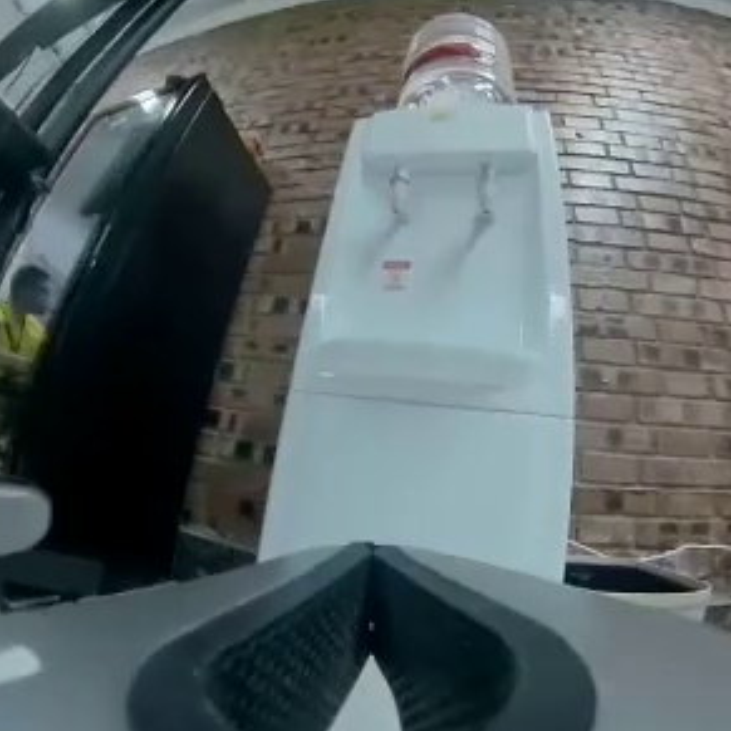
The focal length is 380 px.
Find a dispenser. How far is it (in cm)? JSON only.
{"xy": [435, 357], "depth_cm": 35.8}
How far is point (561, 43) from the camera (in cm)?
105.1
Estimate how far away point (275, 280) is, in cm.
92.9
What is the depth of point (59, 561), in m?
0.39
